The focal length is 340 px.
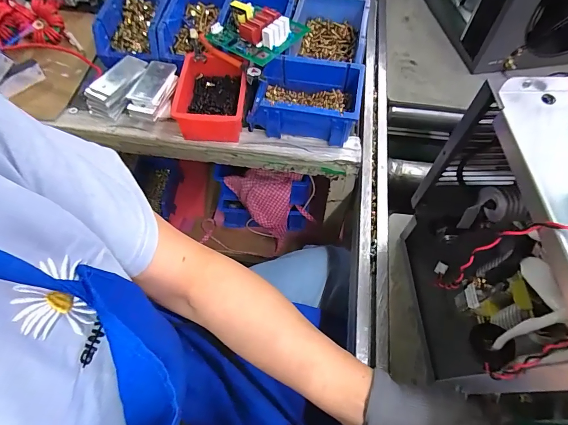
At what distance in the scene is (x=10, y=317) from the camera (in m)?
0.18

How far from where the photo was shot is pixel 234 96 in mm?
559

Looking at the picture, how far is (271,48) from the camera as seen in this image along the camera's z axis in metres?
0.51

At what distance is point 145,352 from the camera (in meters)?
0.21

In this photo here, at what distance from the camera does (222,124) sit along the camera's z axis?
0.48 meters

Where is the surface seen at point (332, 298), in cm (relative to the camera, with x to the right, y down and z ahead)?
(8.3, 14.4, 56.1)

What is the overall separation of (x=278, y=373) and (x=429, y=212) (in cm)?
26.6

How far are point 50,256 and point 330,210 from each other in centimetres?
46.6

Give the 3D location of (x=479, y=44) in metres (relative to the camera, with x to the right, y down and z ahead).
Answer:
(0.367, -0.313, 0.624)

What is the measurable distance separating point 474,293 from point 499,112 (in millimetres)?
190

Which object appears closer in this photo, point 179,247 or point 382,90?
point 179,247

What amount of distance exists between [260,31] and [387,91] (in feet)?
0.85

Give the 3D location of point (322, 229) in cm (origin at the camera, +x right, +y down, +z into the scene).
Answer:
(9.1, 3.9, 78.3)

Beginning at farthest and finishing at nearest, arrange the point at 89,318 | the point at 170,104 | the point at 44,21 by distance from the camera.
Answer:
the point at 44,21, the point at 170,104, the point at 89,318

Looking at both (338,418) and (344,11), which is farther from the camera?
(344,11)

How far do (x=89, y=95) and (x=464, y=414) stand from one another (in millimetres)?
625

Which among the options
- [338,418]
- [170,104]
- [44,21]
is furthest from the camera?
[44,21]

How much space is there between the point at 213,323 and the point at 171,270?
0.229 feet

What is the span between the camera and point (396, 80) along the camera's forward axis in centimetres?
64.0

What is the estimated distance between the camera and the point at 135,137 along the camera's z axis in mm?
526

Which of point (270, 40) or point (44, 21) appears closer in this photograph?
point (270, 40)

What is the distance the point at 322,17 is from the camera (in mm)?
611

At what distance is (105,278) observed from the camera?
0.23 metres
